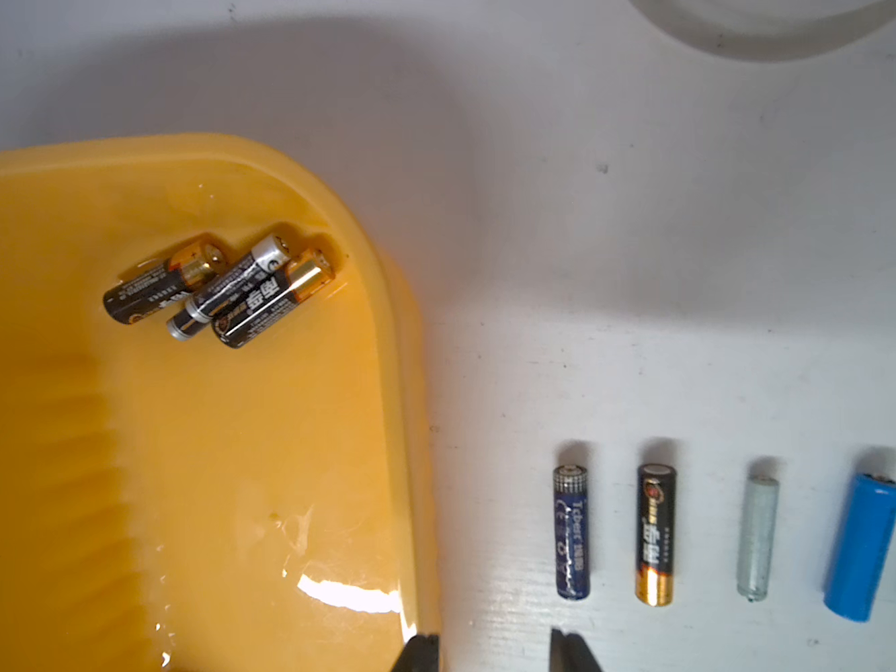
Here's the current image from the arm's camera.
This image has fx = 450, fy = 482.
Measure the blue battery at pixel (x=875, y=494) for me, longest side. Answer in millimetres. My estimate is 50 mm.
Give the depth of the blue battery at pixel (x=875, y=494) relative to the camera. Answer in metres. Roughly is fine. Somewhere near 0.16 m.
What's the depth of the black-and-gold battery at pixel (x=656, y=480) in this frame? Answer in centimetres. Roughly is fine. The depth is 16 cm.
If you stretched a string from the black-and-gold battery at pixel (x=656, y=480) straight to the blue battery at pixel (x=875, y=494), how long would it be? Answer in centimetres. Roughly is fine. Approximately 7 cm.
